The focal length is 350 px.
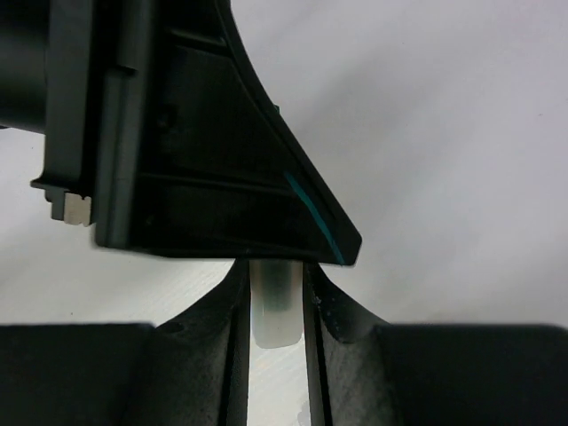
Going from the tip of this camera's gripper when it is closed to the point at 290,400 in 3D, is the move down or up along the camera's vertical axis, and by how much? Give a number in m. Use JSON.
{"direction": "down", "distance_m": 0.111}

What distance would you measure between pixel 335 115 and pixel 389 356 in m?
0.25

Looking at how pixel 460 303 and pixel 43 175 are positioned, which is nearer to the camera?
pixel 43 175

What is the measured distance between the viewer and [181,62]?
0.09 metres

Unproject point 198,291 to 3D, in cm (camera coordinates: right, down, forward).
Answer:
(-6.6, 6.1, 27.0)

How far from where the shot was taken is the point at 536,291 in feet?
0.73

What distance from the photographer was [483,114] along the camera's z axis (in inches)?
9.88

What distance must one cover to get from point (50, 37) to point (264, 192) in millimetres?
69

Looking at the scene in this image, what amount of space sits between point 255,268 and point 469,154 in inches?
7.58

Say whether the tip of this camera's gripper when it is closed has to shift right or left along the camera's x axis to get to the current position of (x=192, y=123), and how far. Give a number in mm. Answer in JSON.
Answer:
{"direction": "left", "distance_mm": 24}

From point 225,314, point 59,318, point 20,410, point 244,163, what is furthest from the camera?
point 59,318

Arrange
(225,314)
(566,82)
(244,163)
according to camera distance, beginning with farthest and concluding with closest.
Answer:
(566,82)
(244,163)
(225,314)

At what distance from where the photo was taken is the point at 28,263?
0.31m

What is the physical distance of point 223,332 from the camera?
2.87 inches

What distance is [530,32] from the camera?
10.04 inches

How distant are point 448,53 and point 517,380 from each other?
0.29 metres

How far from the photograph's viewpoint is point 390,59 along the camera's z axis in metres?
0.27

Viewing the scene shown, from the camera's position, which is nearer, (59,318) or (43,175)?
(43,175)

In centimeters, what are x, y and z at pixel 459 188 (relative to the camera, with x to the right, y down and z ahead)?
(12.6, -1.8, 24.5)

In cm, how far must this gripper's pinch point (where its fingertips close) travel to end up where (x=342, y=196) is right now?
12.6

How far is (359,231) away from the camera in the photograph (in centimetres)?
25.4

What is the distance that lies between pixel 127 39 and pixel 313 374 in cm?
10.6

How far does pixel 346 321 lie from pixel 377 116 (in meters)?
0.22

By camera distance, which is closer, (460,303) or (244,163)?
(244,163)

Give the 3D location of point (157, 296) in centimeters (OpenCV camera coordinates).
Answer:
(-10.0, 6.6, 27.7)

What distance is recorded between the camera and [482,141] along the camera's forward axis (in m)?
0.25

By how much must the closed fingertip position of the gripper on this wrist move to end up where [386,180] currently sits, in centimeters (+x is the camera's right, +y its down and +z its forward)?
(7.9, -4.5, 10.7)
